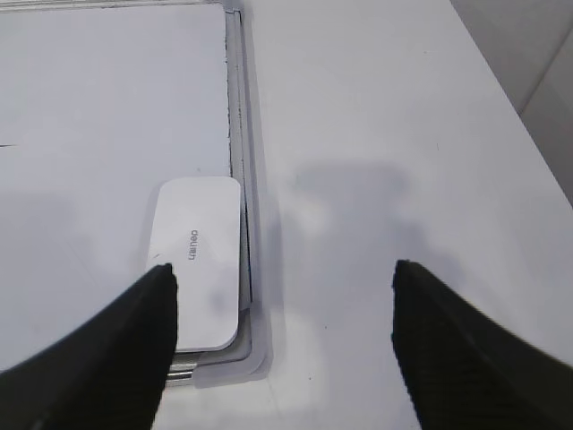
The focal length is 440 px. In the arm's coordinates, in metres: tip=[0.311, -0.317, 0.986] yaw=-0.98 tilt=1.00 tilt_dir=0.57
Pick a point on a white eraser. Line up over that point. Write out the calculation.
White eraser: at (199, 260)
Where the gripper would land: (271, 394)
Offset right in the image ~ -0.047 m
Offset up in the image ~ 0.076 m
Image right, in the arm's axes = (cos(yaw), sin(yaw)) = (cos(-0.98), sin(-0.98)) = (0.557, -0.830)
Image up, in the arm's axes = (-sin(yaw), cos(yaw)) = (0.830, 0.557)
Move = offset right * image right + offset up * image up = -0.047 * (0.557, -0.830) + 0.076 * (0.830, 0.557) = (0.037, 0.081) m
Target = tip + move = (0.311, -0.317) + (0.037, 0.081) = (0.348, -0.236) m
Distance to move = sqrt(0.037**2 + 0.081**2) = 0.089 m
Lined up before moving (within 0.02 m)? 0.089 >= 0.02, so no
